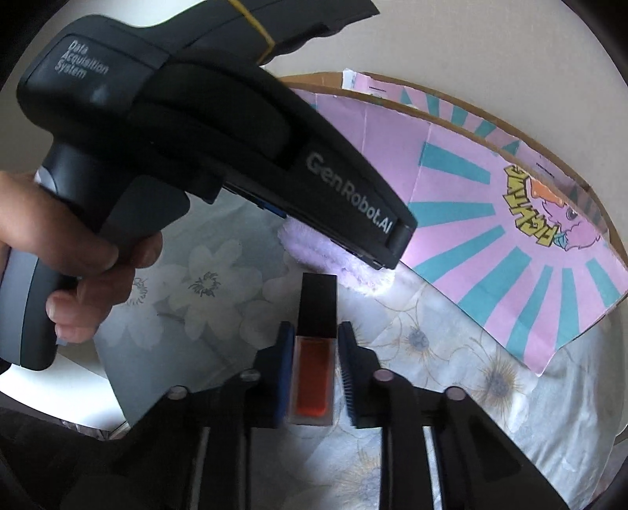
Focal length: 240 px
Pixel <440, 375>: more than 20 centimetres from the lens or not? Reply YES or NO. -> NO
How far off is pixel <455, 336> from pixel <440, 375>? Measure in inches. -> Around 1.1 inches, point to point.
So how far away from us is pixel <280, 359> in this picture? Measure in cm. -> Looks like 8.8 centimetres.
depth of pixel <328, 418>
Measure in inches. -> The depth is 3.6 inches.
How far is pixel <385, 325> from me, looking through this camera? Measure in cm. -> 13.3 centimetres from the camera.
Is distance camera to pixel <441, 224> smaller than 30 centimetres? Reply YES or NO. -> YES
